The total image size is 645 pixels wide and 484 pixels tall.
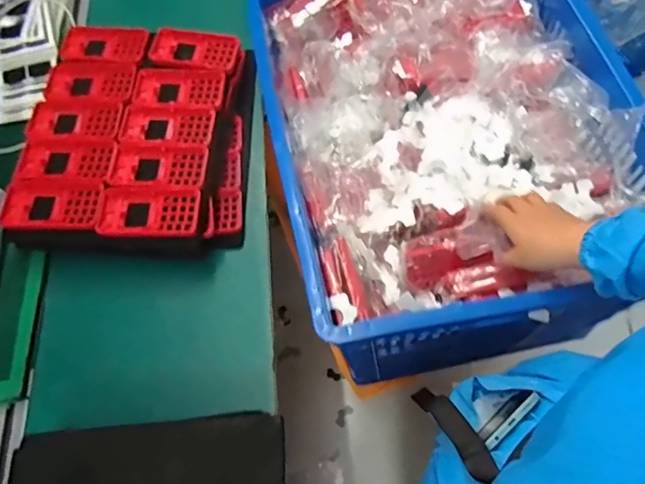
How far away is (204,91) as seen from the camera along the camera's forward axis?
69.2 centimetres

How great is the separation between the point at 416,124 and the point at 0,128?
0.622 metres

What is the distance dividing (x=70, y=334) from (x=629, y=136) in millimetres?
764

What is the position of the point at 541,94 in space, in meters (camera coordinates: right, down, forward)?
(0.325, -0.218, 0.687)

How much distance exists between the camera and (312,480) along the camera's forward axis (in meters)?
1.136

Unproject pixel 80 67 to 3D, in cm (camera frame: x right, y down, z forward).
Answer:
(-34.5, -25.0, 70.6)

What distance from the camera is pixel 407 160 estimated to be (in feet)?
2.264

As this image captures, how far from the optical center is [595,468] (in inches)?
8.50

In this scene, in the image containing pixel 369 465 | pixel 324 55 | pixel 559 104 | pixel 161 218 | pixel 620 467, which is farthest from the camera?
pixel 369 465

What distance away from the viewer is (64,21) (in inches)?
30.19

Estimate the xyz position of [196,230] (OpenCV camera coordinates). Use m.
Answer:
(-0.158, -0.014, 0.611)

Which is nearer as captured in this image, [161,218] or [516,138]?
[161,218]

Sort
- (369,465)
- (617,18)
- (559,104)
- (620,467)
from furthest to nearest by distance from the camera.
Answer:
(617,18) > (369,465) > (559,104) > (620,467)

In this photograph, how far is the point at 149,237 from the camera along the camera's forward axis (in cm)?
60.1

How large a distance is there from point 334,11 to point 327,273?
486 mm

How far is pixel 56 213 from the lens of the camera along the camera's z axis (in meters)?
0.624

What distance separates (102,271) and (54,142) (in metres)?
0.187

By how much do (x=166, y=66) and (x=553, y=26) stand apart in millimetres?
604

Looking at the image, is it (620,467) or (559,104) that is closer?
(620,467)

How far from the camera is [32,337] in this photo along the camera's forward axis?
2.075 feet

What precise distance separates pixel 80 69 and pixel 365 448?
1047 millimetres

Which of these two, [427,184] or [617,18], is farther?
[617,18]

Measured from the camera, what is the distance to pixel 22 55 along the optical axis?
2.414 ft
